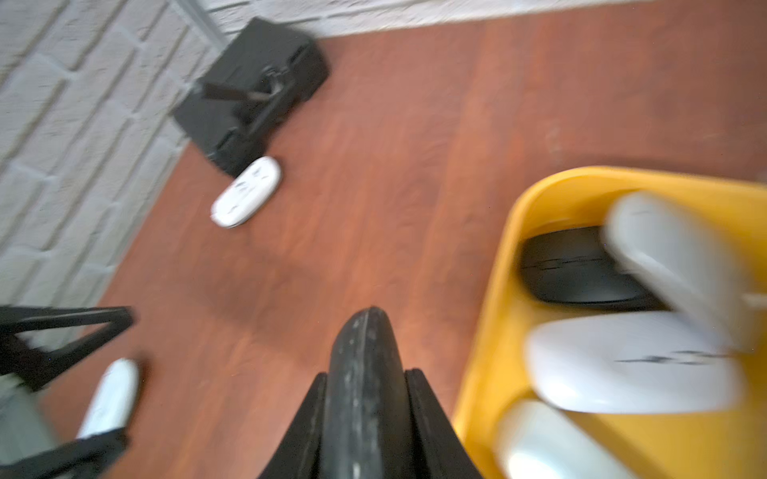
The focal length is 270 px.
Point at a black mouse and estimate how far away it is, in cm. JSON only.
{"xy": [571, 273], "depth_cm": 20.7}
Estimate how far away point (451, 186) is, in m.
0.298
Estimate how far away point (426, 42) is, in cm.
39.4
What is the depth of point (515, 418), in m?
0.200
